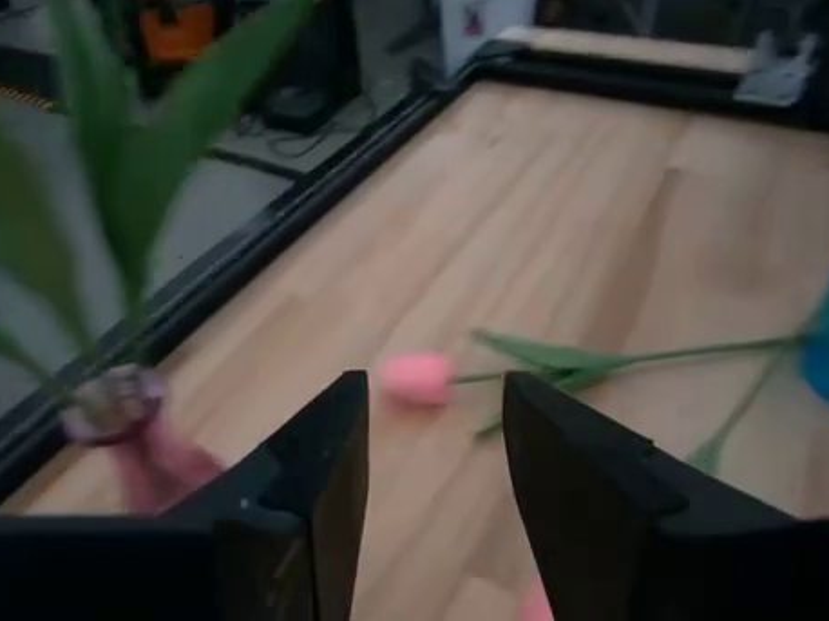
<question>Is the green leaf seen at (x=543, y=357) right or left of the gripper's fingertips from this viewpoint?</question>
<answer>right</answer>
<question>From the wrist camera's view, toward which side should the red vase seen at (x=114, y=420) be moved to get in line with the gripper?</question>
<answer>right</answer>
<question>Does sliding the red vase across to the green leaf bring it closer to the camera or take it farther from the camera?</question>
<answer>farther</answer>
